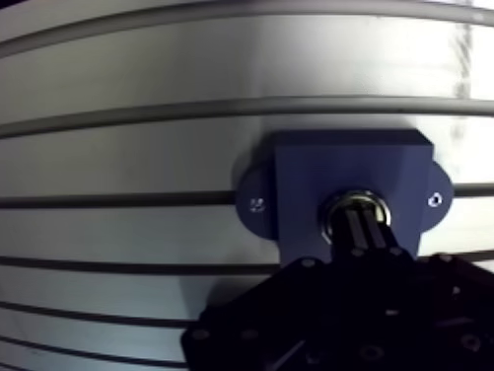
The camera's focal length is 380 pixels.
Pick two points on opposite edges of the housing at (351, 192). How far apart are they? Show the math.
Actual span ≈ 11.7 cm
Opposite edges: (234, 202), (451, 184)
Span in pixels = sqrt((451 - 234)^2 + (202 - 184)^2) = 218 px
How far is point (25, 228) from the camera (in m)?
0.21
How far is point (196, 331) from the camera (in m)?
0.10
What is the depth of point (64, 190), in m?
0.20
